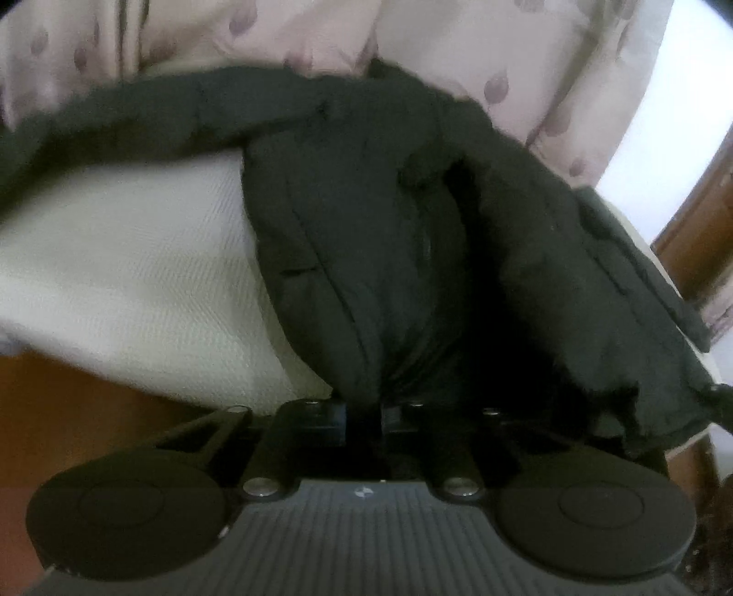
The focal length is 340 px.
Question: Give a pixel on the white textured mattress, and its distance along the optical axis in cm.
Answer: column 128, row 274, 16.7cm

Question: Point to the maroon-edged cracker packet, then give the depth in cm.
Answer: This photo doesn't show any maroon-edged cracker packet.

